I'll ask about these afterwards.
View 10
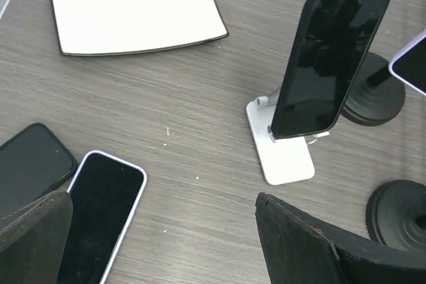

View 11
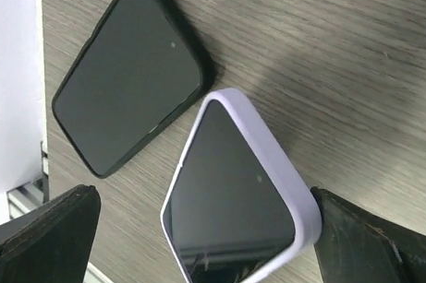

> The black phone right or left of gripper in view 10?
Right
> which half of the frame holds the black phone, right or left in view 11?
Left
